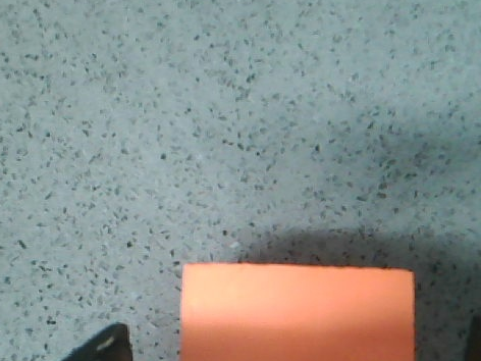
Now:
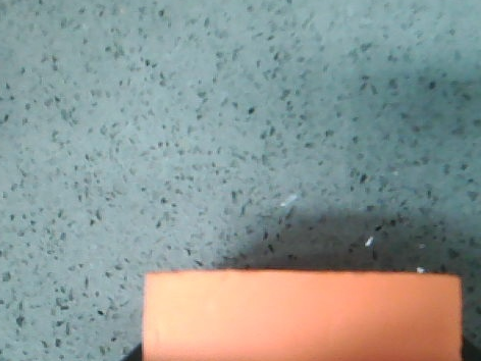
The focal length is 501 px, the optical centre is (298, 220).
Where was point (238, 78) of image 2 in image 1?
out of view
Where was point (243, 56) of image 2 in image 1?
out of view
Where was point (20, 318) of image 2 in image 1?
out of view
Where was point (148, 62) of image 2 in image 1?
out of view
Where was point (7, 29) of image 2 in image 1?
out of view
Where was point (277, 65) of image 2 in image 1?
out of view
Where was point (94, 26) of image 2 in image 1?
out of view
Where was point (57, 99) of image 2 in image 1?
out of view
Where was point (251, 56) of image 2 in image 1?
out of view
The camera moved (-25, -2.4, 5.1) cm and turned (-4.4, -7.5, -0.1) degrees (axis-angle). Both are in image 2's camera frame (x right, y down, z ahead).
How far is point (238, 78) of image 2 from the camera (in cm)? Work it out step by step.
Same point in image 1: out of view, so can't triangulate
Depth ≈ 16.6 cm
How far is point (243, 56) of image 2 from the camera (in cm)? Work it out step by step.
Same point in image 1: out of view, so can't triangulate
Depth ≈ 16.7 cm
